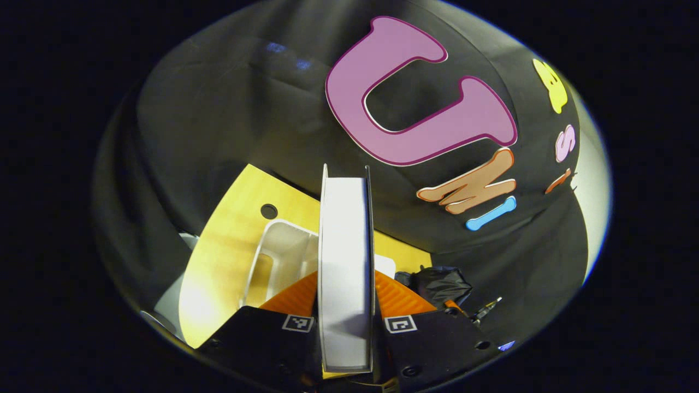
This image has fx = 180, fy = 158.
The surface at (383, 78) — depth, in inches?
Its depth is about 8.2 inches.
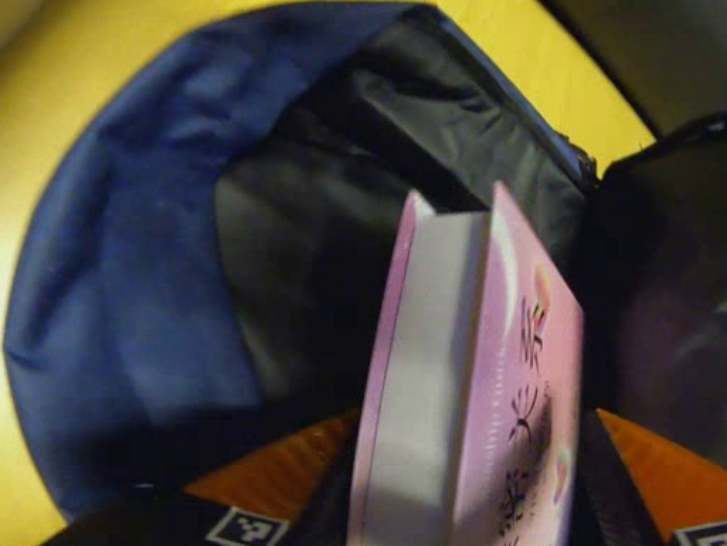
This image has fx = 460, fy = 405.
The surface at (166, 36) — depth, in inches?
Its depth is about 6.8 inches.
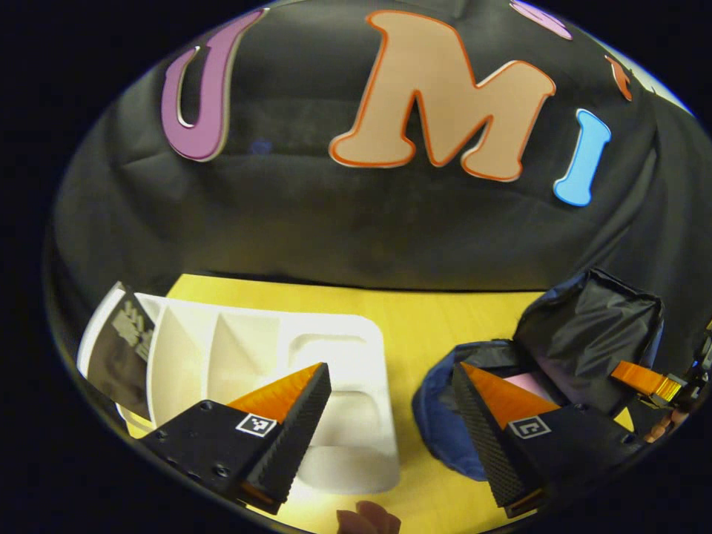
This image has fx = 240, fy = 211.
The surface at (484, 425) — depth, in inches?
Its depth is about 2.7 inches.
